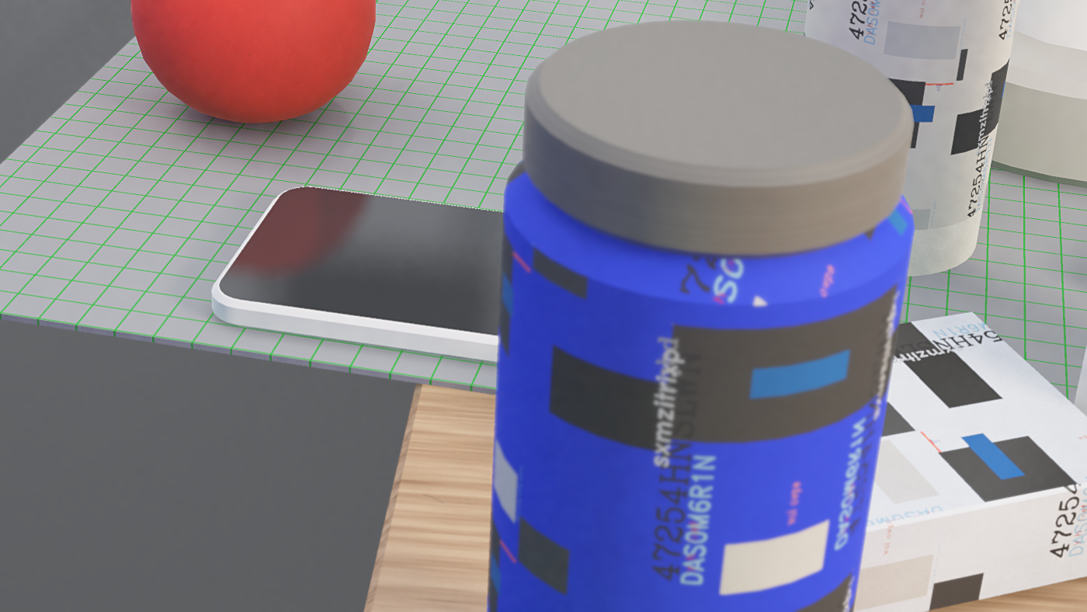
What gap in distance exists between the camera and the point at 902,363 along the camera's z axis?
0.468 m

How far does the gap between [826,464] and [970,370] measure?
0.167 meters

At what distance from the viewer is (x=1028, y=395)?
458 millimetres

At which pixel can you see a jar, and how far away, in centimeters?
(696, 322), 29.0 centimeters

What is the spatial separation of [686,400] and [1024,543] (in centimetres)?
16.2

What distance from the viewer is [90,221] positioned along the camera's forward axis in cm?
56.8

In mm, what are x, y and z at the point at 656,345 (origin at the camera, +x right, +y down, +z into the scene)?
(17, 6, 293)

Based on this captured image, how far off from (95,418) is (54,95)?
752 mm

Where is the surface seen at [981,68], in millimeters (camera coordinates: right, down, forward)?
(119, -65, 535)

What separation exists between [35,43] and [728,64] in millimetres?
2426

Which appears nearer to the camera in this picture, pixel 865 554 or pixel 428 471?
pixel 865 554

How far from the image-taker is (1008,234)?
0.588m

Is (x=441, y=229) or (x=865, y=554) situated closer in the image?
(x=865, y=554)

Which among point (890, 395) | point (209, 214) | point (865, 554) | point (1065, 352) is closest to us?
point (865, 554)

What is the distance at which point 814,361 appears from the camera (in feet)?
0.974

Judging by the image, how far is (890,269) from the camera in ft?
0.986

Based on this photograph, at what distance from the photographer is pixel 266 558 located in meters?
1.679

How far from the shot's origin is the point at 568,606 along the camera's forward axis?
0.324 meters
